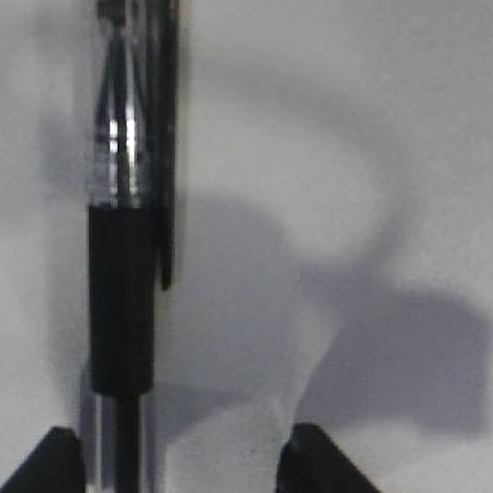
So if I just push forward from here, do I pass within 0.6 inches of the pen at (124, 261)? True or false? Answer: false
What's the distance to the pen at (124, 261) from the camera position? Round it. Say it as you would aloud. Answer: four inches
